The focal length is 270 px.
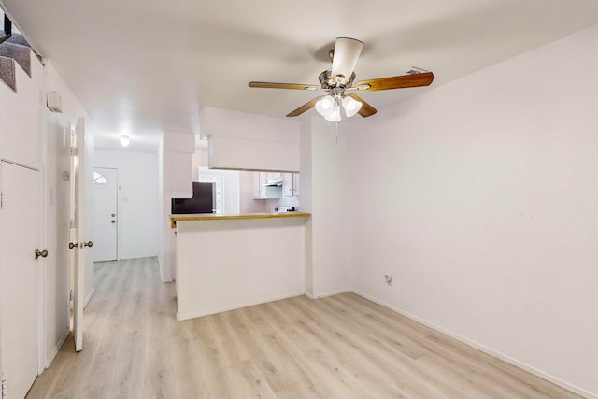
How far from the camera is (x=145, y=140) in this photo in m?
4.78

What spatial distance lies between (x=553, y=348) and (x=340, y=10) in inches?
106

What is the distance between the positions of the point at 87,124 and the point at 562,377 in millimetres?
5344

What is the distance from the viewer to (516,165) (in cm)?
209

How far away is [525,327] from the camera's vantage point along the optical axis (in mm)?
2039

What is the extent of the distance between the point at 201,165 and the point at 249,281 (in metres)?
3.60

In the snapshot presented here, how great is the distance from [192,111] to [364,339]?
3.18 metres

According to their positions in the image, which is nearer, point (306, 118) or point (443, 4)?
point (443, 4)

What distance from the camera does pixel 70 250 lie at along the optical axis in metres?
2.67

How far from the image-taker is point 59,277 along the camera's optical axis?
2408mm

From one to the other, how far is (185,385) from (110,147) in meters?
5.18

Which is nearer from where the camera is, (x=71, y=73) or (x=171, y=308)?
(x=71, y=73)

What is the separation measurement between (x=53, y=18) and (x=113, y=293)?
3344mm

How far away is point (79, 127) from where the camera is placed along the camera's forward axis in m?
2.28

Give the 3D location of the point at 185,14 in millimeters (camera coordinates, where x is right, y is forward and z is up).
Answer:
(-669, 1576, 1090)

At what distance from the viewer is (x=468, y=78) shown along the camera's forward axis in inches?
93.5

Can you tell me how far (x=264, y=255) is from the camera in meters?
3.49

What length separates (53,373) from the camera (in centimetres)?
199

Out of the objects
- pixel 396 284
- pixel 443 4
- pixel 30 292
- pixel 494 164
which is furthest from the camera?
pixel 396 284

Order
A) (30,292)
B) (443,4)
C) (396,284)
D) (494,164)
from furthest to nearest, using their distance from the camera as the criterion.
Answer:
(396,284)
(494,164)
(30,292)
(443,4)

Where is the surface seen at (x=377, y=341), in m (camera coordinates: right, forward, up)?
(0.72, 2.45, -1.30)

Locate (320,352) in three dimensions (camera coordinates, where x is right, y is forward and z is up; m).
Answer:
(0.19, 2.27, -1.30)

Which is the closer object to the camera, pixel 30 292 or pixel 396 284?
pixel 30 292
